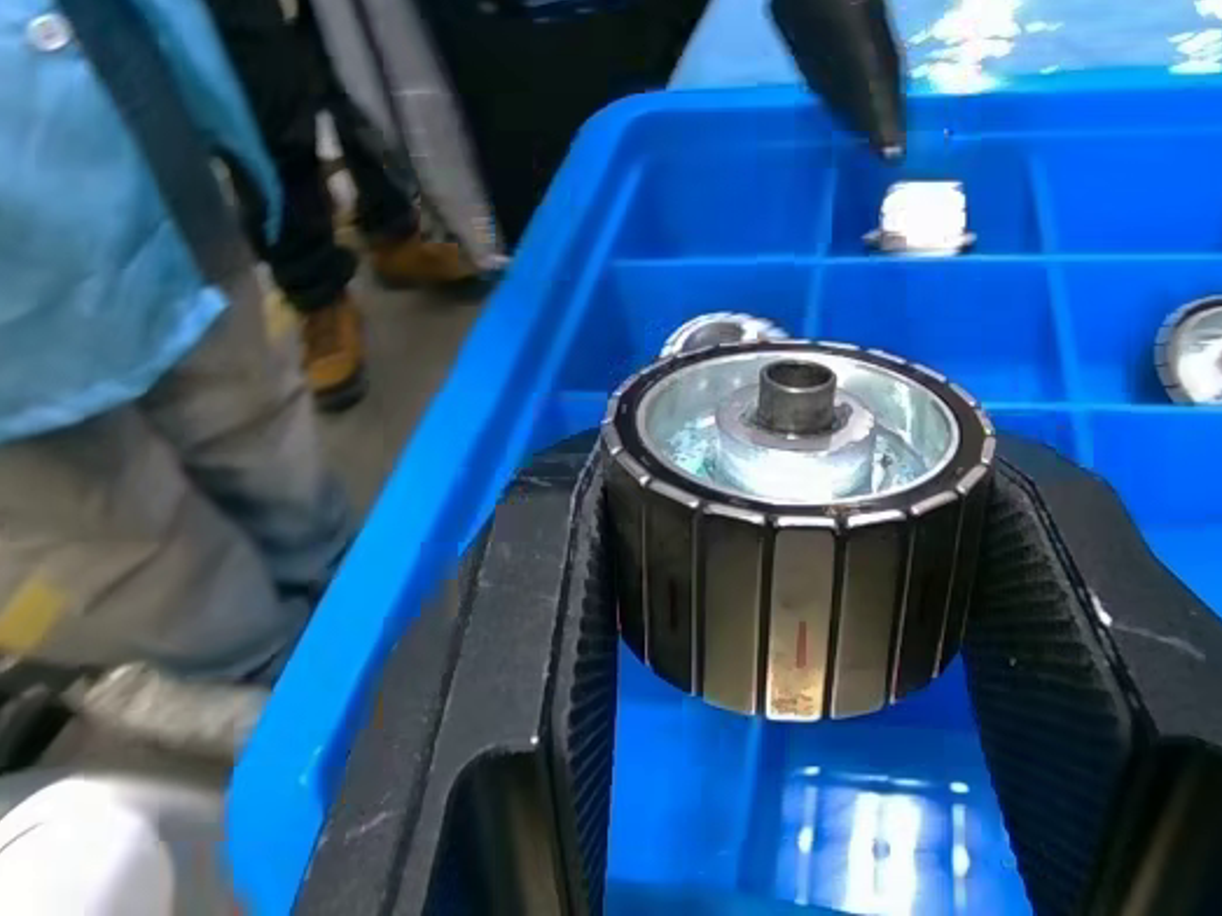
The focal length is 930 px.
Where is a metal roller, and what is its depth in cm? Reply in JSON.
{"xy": [800, 484], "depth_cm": 7.9}
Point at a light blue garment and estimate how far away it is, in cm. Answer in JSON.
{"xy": [71, 295], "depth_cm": 55.2}
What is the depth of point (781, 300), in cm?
22.3
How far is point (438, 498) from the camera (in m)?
0.159
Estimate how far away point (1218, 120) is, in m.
0.223
